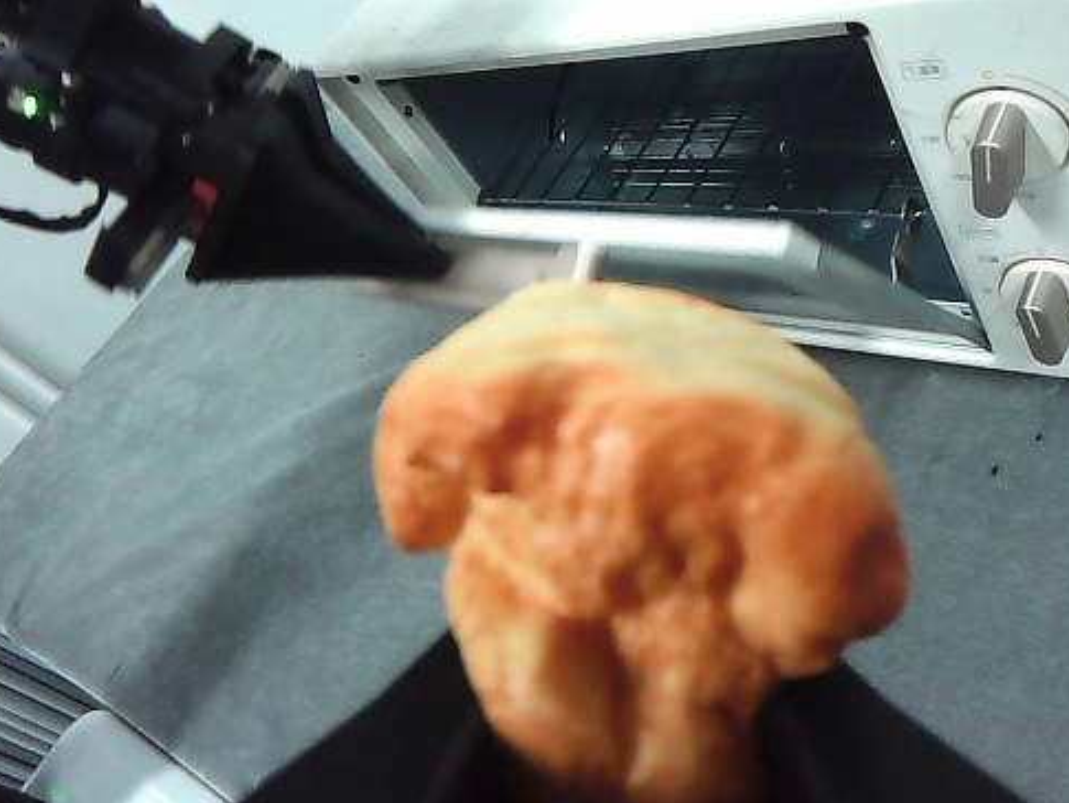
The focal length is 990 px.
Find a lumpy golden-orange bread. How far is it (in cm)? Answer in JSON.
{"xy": [638, 526], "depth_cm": 7.9}
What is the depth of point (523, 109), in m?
0.543
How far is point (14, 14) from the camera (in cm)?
34.2
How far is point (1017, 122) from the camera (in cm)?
28.7
